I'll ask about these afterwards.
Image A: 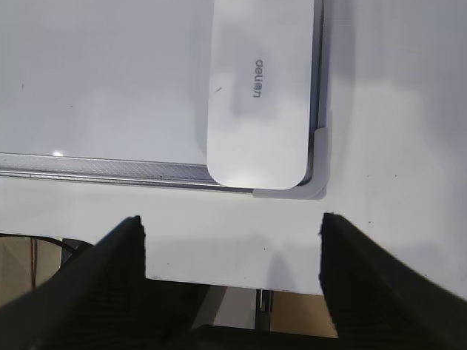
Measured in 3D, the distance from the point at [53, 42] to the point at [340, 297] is 280 mm.
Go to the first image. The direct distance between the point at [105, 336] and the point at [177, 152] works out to 187 mm.
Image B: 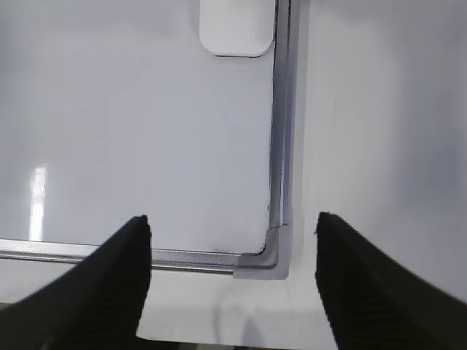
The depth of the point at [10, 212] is 343 mm.
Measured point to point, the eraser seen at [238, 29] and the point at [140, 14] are 95 mm apart.
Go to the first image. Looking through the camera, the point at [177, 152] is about 268 mm away.
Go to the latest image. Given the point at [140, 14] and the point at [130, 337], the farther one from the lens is the point at [140, 14].
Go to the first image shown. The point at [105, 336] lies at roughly 89 mm from the camera.
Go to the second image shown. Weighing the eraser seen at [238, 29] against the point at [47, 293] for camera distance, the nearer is the point at [47, 293].
